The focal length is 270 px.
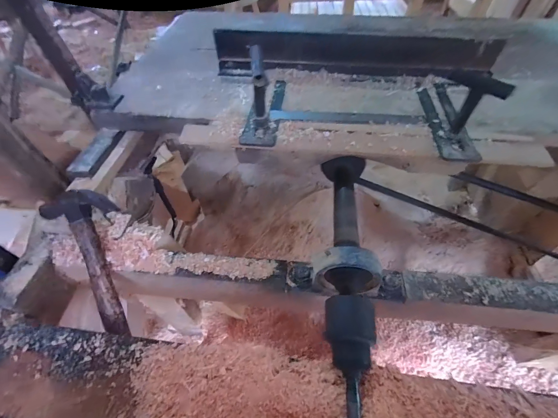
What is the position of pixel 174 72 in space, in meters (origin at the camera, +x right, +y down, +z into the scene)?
(-0.246, -0.320, 0.629)

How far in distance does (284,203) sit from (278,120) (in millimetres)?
394

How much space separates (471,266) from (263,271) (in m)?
0.996

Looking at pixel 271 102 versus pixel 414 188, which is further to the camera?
pixel 414 188

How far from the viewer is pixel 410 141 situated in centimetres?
47.0

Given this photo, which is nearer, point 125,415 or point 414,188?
point 125,415

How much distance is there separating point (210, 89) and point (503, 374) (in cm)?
113.7

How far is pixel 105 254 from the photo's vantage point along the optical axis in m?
0.437

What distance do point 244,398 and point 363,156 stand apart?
0.400 meters

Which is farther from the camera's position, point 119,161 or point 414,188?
point 414,188

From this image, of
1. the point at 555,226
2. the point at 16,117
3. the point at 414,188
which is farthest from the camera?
the point at 16,117

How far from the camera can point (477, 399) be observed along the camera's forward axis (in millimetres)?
321

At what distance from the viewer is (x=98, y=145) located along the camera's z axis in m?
0.542

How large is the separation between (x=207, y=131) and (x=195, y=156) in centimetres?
33.6

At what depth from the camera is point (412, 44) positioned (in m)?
0.584

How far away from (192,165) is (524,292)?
2.656 feet

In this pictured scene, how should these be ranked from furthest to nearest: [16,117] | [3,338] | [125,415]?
[16,117], [3,338], [125,415]

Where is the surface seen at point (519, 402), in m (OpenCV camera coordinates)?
(0.291, 0.234, 0.324)

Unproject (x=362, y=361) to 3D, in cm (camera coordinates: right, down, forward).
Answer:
(9.9, 18.0, 31.7)

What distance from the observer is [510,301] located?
388mm

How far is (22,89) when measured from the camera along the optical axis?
1845 millimetres

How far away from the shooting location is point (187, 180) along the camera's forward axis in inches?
34.67

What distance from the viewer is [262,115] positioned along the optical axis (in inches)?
18.57
